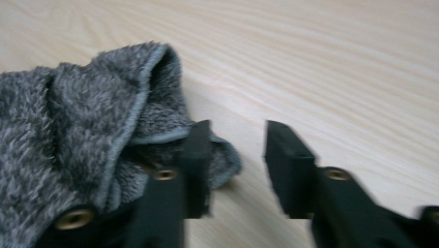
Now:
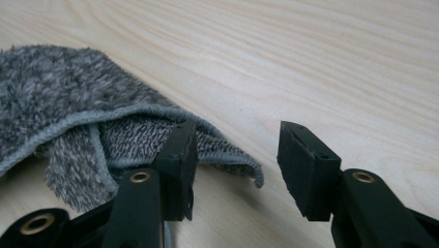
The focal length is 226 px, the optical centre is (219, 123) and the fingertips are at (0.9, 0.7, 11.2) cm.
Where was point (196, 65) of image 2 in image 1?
[212, 93]
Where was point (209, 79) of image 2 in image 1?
[225, 108]
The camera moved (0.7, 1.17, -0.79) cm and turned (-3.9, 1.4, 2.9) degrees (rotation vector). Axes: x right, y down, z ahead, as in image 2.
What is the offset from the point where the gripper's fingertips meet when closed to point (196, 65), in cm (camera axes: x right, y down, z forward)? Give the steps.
In image 1: (212, 93)
Lens distortion: small
With the camera's turn undone = (212, 93) rotated by (3.9, -1.4, -2.9) degrees = (204, 78)
Parallax in y = 78 − 65 = 13 px
Pixels from centre = 78 − 123 = -45 px
Depth = (focal length × move down − pixels from centre × move ahead) / parallax = (226 × 1.17 − (-45) × (-0.79)) / 13 = (264.42 − 35.55) / 13 = 228.87 / 13 = 17.6 cm
Right of the camera = (x − centre x) × depth / focal length = (196 − 219) × 17.6 / 226 = -1.8 cm
Down from the camera = (y − centre y) × depth / focal length = (65 − 123) × 17.6 / 226 = -4.5 cm
Offset = (right, down, depth) − fingertips = (-1.8, -4.5, 17.6) − (0.9, 0.7, 11.2) = (-2.7, -5.2, 6.4) cm
If I closed now, would that point be between the fingertips? no
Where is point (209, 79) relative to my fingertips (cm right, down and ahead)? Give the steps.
In image 1: (225, 108)
Lens distortion: small
With the camera's turn undone = (225, 108) rotated by (3.9, -1.4, -2.9) degrees = (218, 92)
Parallax in y = 92 − 79 = 13 px
Pixels from centre = 92 − 123 = -31 px
Depth = (focal length × move down − pixels from centre × move ahead) / parallax = (226 × 1.17 − (-31) × (-0.79)) / 13 = (264.42 − 24.49) / 13 = 239.93 / 13 = 18.5 cm
Right of the camera = (x − centre x) × depth / focal length = (209 − 219) × 18.5 / 226 = -0.8 cm
Down from the camera = (y − centre y) × depth / focal length = (79 − 123) × 18.5 / 226 = -3.6 cm
Offset = (right, down, depth) − fingertips = (-0.8, -3.6, 18.5) − (0.9, 0.7, 11.2) = (-1.7, -4.3, 7.3) cm
If I closed now, would that point be between the fingertips? no
